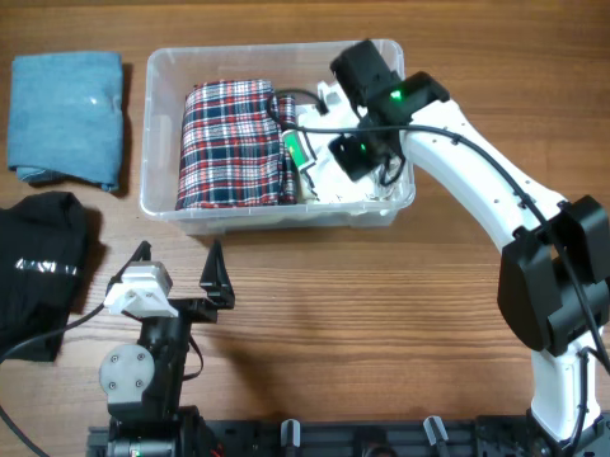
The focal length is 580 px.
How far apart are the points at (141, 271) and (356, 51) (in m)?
0.392
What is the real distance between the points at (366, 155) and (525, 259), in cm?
32.8
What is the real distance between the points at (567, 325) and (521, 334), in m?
0.046
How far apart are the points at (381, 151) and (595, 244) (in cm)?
30.1
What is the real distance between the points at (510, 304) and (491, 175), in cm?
11.8
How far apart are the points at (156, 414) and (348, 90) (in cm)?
41.9
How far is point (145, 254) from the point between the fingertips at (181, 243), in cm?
5.0
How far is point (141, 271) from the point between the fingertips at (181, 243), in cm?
6.4
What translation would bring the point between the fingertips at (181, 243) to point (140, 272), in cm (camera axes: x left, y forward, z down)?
5.4, 0.5, 3.8
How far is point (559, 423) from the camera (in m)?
0.645
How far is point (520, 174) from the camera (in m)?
0.521
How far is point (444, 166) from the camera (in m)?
0.563
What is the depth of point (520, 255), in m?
0.471
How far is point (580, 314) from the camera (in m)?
0.515
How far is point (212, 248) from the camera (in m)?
0.727
